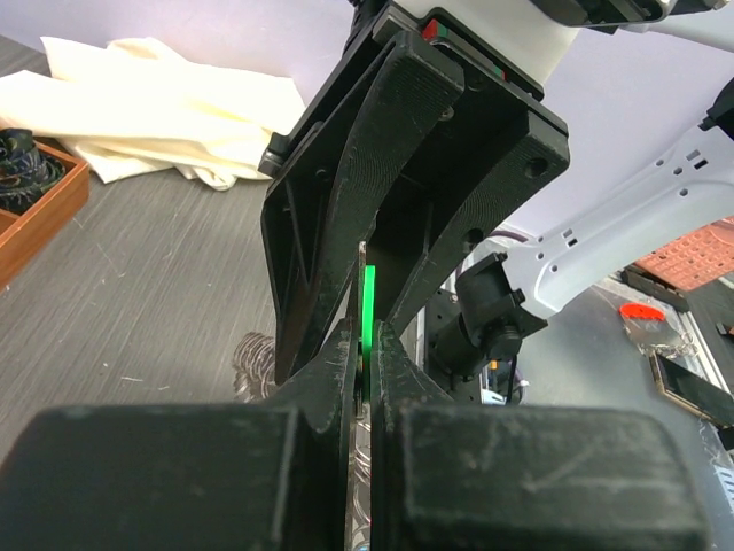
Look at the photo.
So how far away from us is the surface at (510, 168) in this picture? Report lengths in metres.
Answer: 0.15m
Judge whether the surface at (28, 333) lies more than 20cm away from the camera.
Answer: yes
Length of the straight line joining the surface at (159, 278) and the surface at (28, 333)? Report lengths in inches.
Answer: 5in
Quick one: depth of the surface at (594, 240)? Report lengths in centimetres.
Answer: 37cm
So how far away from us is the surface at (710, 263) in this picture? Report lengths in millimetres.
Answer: 838mm
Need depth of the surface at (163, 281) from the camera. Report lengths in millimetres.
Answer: 445mm
